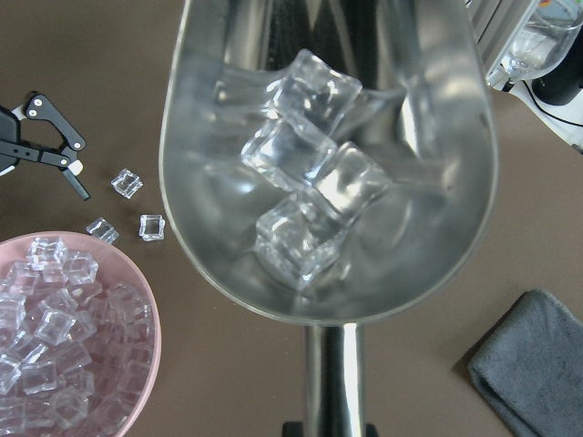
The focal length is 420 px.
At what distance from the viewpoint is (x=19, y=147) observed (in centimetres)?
34.4

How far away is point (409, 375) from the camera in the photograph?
0.409 m

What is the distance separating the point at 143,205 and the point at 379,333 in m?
0.292

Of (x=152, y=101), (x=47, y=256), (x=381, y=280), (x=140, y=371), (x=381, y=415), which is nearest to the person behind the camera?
(x=381, y=280)

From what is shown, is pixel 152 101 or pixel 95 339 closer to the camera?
pixel 95 339

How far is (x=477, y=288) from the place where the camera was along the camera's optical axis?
449 millimetres

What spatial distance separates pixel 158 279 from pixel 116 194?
117 mm

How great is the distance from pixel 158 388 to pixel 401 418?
0.755ft

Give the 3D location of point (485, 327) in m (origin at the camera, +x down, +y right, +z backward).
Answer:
(0.113, 0.197, -0.431)

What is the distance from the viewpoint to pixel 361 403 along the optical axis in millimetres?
115

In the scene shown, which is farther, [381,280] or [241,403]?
[241,403]

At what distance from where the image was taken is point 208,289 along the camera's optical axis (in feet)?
1.440

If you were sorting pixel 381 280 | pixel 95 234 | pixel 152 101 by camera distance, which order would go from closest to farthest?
pixel 381 280, pixel 95 234, pixel 152 101

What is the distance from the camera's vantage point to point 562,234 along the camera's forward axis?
47.7 centimetres

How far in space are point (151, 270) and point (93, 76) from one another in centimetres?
28.5

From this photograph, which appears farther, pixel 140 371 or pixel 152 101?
pixel 152 101

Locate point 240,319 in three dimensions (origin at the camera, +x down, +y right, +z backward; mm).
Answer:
(104, -52, -427)

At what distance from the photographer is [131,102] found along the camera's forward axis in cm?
53.5

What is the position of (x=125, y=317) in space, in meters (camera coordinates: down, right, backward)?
(0.088, -0.147, -0.369)

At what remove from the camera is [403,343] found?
422 millimetres

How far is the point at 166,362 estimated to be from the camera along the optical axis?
0.408 meters

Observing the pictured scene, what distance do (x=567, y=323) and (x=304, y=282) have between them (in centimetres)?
37.3

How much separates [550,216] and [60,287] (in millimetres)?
522
